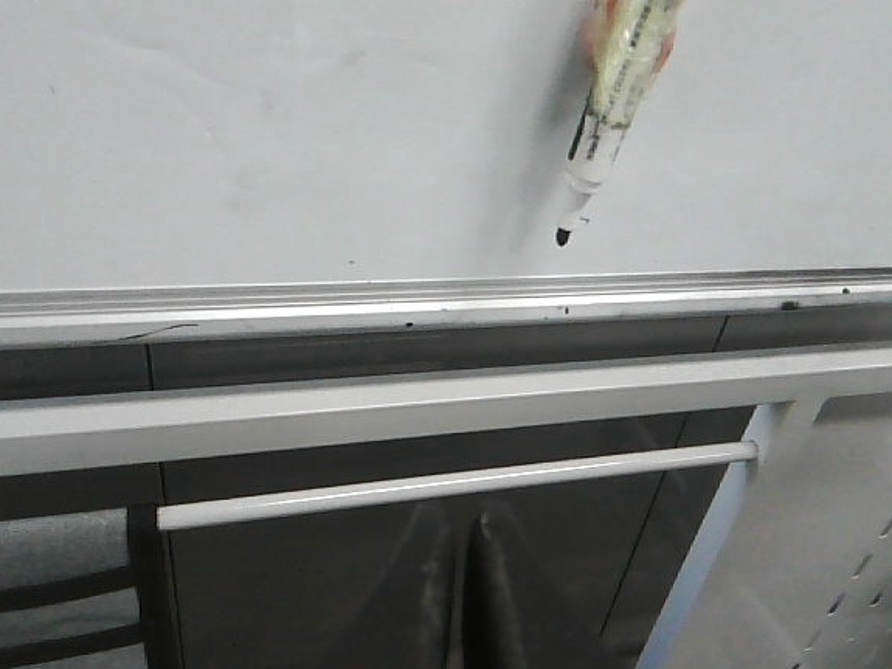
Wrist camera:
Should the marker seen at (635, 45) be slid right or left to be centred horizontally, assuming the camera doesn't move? left
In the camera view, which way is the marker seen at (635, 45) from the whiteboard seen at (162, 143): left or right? right
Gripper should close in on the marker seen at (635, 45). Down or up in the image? up
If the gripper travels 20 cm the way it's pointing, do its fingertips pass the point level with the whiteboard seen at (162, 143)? yes
